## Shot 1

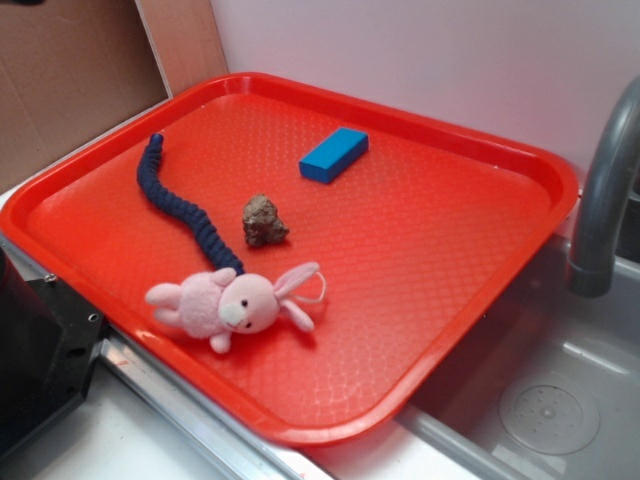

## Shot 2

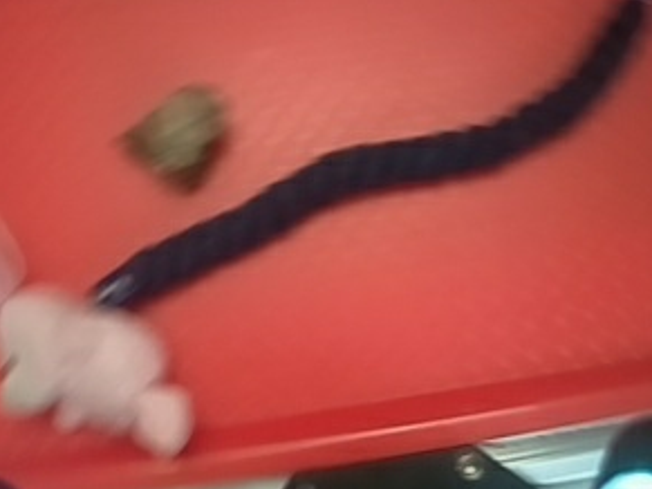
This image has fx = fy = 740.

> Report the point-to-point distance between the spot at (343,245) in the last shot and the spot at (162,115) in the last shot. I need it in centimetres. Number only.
8.4
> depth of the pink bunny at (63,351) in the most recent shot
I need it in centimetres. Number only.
26.7
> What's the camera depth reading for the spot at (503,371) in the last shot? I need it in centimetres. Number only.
28.0
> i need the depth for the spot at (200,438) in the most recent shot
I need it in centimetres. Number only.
27.6
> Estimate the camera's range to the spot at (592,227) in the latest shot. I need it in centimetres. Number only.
28.5
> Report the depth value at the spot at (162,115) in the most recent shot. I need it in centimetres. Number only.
27.9
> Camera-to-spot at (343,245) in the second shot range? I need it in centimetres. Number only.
28.6
